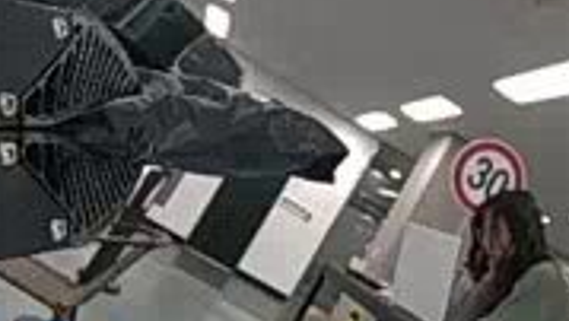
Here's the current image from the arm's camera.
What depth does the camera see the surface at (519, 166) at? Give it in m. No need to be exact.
approx. 3.96 metres
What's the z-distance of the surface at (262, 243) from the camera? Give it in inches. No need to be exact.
approx. 284 inches
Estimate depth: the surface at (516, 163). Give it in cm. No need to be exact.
approx. 396 centimetres
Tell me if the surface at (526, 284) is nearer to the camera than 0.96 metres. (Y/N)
N
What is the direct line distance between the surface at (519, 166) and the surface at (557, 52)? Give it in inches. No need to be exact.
approx. 28 inches
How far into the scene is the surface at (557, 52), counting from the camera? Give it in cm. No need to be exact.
approx. 388 centimetres
